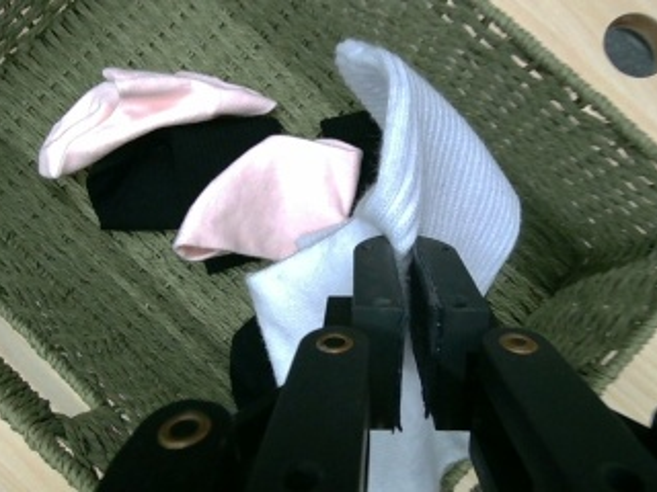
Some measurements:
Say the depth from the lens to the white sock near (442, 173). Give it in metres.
approx. 0.131 metres
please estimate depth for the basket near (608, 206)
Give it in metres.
approx. 0.225 metres
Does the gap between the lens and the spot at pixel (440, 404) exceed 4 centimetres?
yes
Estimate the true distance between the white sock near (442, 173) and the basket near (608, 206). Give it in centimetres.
approx. 14.8 centimetres
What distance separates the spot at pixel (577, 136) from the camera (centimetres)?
approx. 20.4 centimetres
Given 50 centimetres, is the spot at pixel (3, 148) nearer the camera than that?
yes
